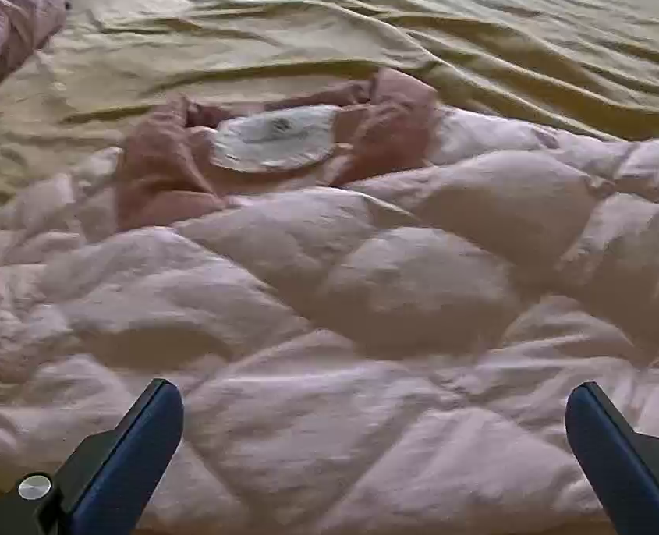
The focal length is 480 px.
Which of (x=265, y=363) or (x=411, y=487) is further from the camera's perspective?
(x=265, y=363)

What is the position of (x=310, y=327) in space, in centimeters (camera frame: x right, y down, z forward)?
(-0.9, 2.6, 20.7)

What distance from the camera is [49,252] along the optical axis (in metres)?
0.302

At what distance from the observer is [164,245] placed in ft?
0.811

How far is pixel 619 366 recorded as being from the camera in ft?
0.544

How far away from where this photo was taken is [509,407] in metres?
0.167

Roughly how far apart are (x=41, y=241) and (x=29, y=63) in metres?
0.775

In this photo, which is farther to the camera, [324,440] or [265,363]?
[265,363]

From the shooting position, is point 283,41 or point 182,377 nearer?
point 182,377

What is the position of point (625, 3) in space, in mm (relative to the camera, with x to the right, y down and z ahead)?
(423, -387, 520)

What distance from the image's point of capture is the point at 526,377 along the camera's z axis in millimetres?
174

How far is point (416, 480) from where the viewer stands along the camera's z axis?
0.151m

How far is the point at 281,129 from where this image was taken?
13.80 inches

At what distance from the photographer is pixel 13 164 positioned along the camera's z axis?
48.0 centimetres

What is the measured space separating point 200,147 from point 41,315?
0.564ft

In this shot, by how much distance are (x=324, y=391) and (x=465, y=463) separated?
5.9cm

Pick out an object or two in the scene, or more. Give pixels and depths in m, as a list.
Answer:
- bed (457,1): 0.550 m

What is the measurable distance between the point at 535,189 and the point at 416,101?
130 millimetres
